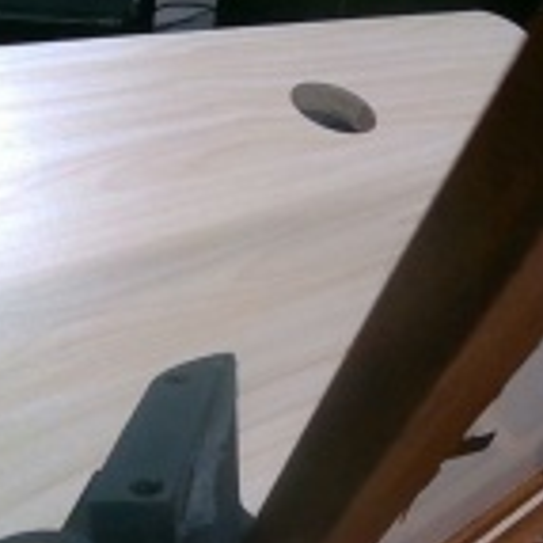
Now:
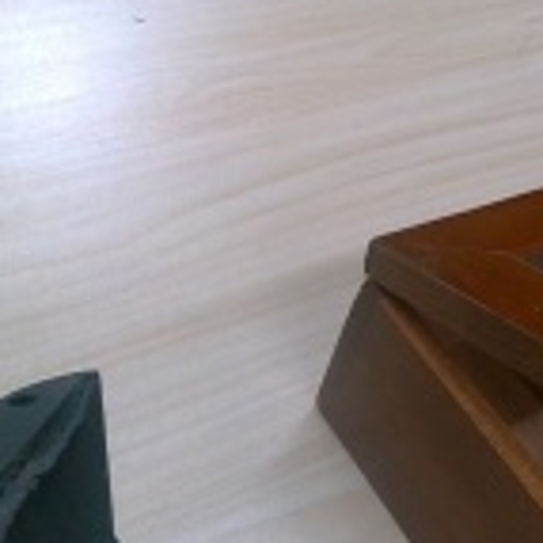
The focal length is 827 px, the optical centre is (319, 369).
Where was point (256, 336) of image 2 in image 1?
out of view
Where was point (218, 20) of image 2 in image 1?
[64, 248]
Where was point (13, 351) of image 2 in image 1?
out of view
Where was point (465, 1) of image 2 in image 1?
[333, 204]
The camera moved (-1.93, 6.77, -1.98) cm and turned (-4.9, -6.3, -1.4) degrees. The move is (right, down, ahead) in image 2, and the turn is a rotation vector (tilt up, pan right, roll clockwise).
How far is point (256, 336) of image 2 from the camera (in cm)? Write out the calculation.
In image 1: out of view, so can't triangulate
Depth by eye ≈ 24.4 cm
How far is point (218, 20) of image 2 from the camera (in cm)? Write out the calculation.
In image 1: (64, 248)
Lens distortion: small
Corrected for the turn = (64, 248) rotated by (4.9, 6.3, 1.4) degrees = (161, 174)
Parallax in y = 174 − 20 = 154 px
Pixels from centre = 174 − 369 = -195 px
Depth = (focal length × move down − pixels from centre × move ahead) ÷ parallax = (827 × 6.77 − (-195) × (-1.98)) ÷ 154 = (5598.79 − 386.1) ÷ 154 = 5212.69 ÷ 154 = 33.8 cm
